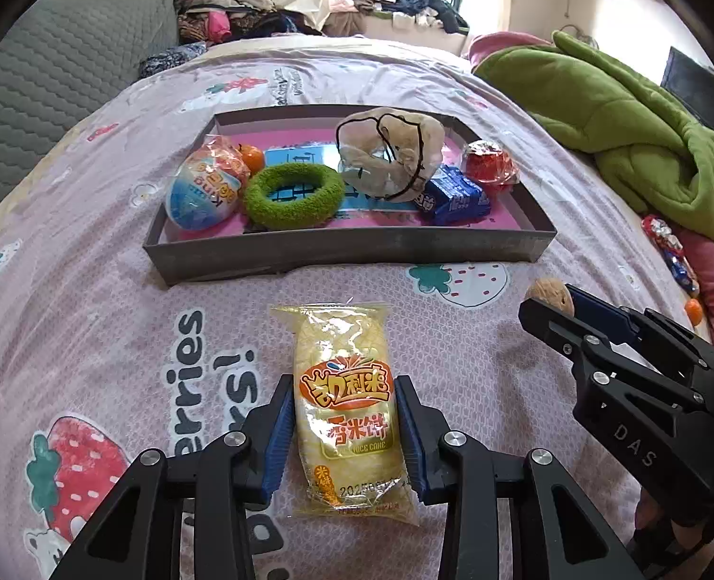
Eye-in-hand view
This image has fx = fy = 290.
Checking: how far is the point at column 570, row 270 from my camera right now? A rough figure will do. roughly 8 inches
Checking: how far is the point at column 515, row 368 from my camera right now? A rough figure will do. roughly 6 inches
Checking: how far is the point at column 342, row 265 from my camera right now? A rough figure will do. roughly 7 inches
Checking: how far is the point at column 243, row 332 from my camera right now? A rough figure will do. roughly 6 inches
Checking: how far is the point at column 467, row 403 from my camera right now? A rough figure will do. roughly 5 inches
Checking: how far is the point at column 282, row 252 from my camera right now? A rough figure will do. roughly 7 inches
